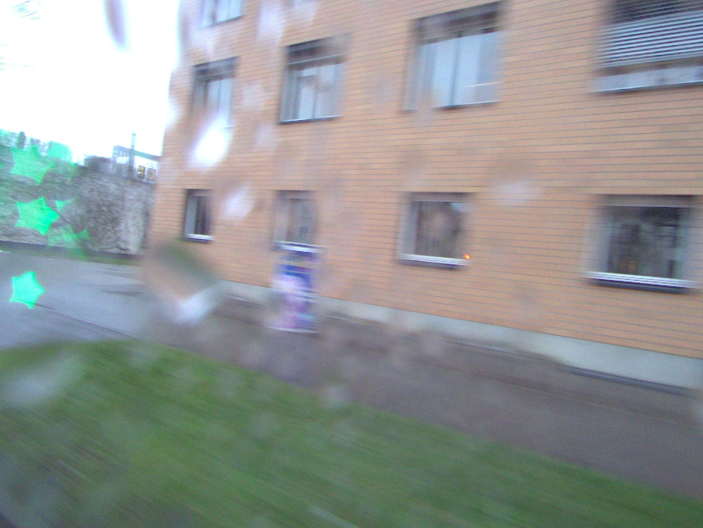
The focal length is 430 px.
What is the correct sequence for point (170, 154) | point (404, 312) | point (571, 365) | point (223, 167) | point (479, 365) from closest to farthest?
point (479, 365), point (571, 365), point (404, 312), point (223, 167), point (170, 154)

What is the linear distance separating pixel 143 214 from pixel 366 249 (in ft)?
93.3

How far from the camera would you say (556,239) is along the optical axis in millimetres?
8200

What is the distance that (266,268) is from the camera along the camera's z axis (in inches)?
457

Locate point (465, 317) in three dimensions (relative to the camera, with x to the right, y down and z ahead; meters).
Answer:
(2.33, 1.06, 8.93)

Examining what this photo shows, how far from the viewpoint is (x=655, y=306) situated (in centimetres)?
739

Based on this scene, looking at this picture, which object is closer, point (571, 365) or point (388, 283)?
point (571, 365)

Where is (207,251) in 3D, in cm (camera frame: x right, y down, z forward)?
(-431, -35, 1281)

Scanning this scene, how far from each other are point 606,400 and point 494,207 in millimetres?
4162

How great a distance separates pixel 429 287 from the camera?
9.34 meters

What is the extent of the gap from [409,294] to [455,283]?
1046 millimetres

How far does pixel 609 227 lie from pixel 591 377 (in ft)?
21.5

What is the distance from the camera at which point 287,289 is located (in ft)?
26.8

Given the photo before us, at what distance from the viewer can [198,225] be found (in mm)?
14089

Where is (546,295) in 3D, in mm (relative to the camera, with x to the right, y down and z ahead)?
(3625, 578, 8205)

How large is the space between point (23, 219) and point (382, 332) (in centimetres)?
2715

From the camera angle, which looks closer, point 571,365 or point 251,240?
point 571,365

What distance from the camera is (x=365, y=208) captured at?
10.2 metres

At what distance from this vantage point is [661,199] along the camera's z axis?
7752 millimetres

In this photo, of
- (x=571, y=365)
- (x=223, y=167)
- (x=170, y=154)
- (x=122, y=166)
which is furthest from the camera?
(x=122, y=166)

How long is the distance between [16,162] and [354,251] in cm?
2601

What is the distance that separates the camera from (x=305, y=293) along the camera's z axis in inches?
324

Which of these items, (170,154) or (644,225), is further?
(170,154)
